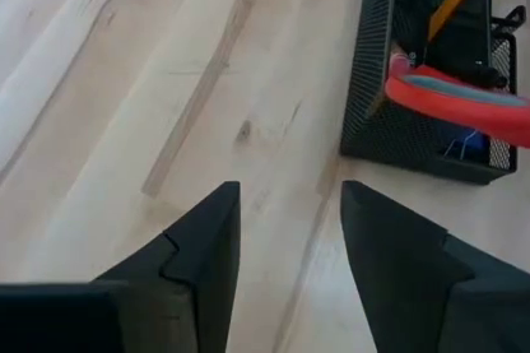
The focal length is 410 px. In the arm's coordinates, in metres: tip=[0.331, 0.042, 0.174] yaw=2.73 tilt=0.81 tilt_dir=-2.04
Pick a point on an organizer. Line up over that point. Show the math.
Organizer: at (432, 35)
Going straight down, the gripper lands at: (255, 275)
Offset right in the picture ≈ 0.110 m
Offset up in the picture ≈ 0.138 m
Picture right, in the arm's axes = (cos(yaw), sin(yaw)) = (cos(2.73), sin(2.73)) = (-0.916, 0.400)
Picture up, in the arm's axes = (-sin(yaw), cos(yaw)) = (-0.400, -0.916)
Move = offset right × picture right + offset up × picture up = 0.110 × (-0.916, 0.400) + 0.138 × (-0.400, -0.916) = (-0.156, -0.082) m
New position = tip + move = (0.331, 0.042) + (-0.156, -0.082) = (0.175, -0.040) m
Length of the move = √((-0.156)² + (-0.082)²) = 0.176 m
Lined up before the move (within 0.02 m)? 0.176 ≥ 0.02, so no
